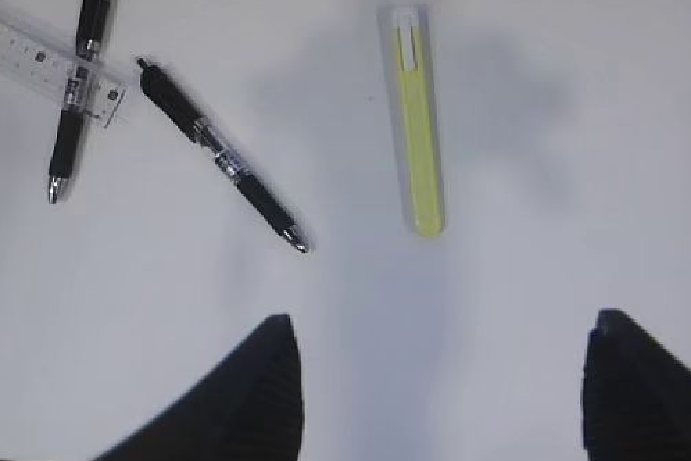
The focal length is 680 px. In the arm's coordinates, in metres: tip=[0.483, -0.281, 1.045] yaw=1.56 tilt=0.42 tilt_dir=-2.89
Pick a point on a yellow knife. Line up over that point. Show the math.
Yellow knife: at (421, 118)
Spot straight below the gripper: (482, 222)
Error right in the image ~ -0.034 m
Error up in the image ~ 0.058 m
Image right, in the arm's axes = (cos(yaw), sin(yaw)) = (cos(1.56), sin(1.56)) = (0.011, 1.000)
Image up, in the arm's axes = (-sin(yaw), cos(yaw)) = (-1.000, 0.011)
Move = error right * image right + error up * image up = -0.034 * (0.011, 1.000) + 0.058 * (-1.000, 0.011) = (-0.058, -0.033) m
Goal = tip + move = (0.483, -0.281) + (-0.058, -0.033) = (0.425, -0.314) m
Distance to move = sqrt((-0.058)**2 + (-0.033)**2) = 0.067 m
Lined up before moving (within 0.02 m)? 0.067 >= 0.02, so no
